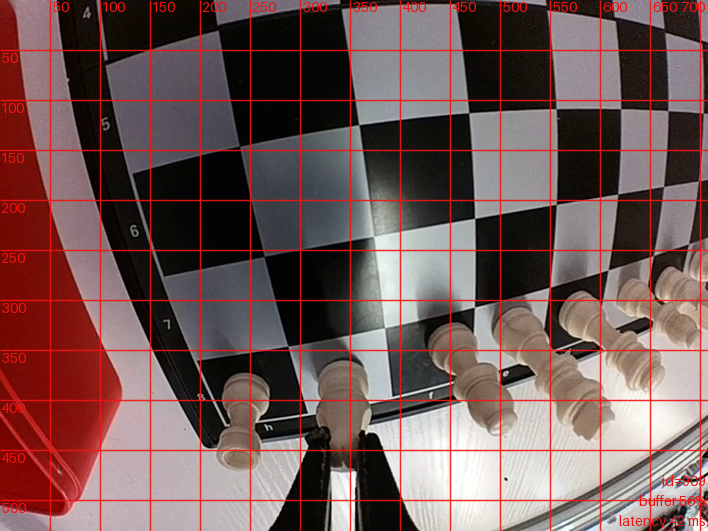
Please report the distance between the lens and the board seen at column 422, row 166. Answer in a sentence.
From the viewpoint of this photo, the board seen at column 422, row 166 is 10.0 centimeters away.

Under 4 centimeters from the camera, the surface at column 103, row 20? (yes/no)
no

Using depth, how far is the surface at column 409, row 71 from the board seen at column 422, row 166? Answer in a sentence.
distance from the surface at column 409, row 71 to the board seen at column 422, row 166 is roughly 2.6 centimeters

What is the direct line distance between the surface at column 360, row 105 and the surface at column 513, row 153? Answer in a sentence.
The surface at column 513, row 153 lies at a distance from the surface at column 360, row 105 of about 4.8 centimeters.

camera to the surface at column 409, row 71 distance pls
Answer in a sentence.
The camera sees the surface at column 409, row 71 at a depth of 9.0 centimeters.

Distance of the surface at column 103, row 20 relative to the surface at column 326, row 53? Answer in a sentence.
The surface at column 326, row 53 and the surface at column 103, row 20 sit about 6.3 centimeters from each other.

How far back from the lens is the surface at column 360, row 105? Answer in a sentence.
The surface at column 360, row 105 sits 9.2 centimeters from the camera.

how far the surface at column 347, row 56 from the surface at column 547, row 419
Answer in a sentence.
Measured in 3D, the distance from the surface at column 347, row 56 to the surface at column 547, row 419 is 20.7 centimeters.

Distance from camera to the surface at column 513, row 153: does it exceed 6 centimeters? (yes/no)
yes

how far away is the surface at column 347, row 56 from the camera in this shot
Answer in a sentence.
The range from the camera to the surface at column 347, row 56 is 8.7 centimeters.

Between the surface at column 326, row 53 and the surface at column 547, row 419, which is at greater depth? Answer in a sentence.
Comparing how far the surface at column 326, row 53 and the surface at column 547, row 419 are from the camera, the farther is the surface at column 547, row 419.

